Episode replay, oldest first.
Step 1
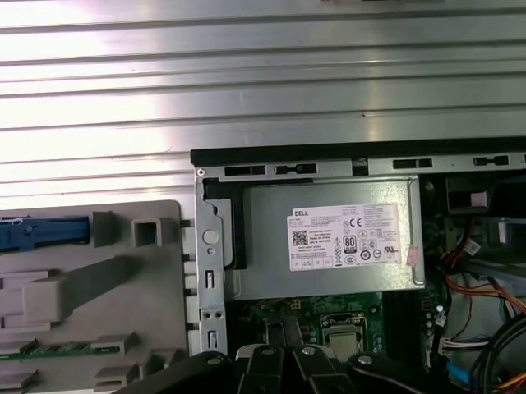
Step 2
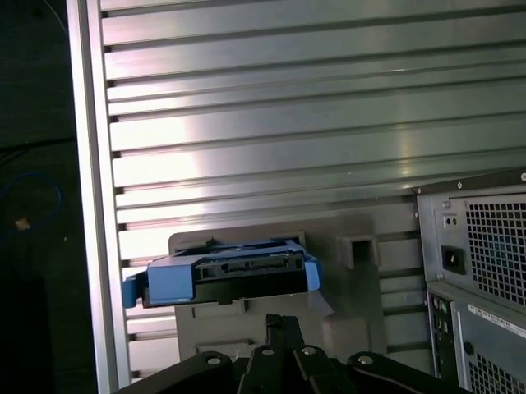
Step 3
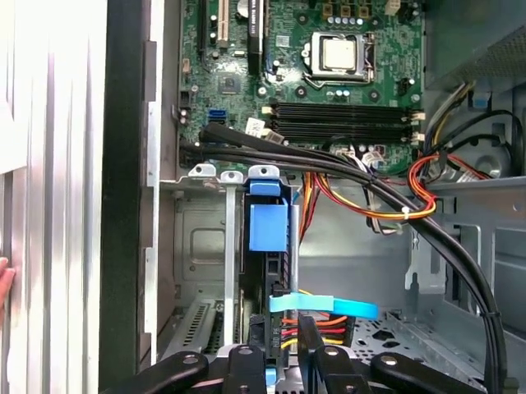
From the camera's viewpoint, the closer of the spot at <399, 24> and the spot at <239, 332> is the spot at <239, 332>.
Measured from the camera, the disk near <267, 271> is 7 inches away.
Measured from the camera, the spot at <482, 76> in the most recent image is 12 inches away.
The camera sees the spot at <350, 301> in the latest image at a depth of 7 inches.
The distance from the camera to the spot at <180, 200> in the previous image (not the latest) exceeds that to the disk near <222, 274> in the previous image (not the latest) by 6 inches.
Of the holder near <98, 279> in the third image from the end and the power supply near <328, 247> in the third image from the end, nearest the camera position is the power supply.
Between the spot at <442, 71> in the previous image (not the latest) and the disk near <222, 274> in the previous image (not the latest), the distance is 13 inches.
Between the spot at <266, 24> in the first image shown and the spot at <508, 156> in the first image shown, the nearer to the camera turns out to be the spot at <508, 156> in the first image shown.
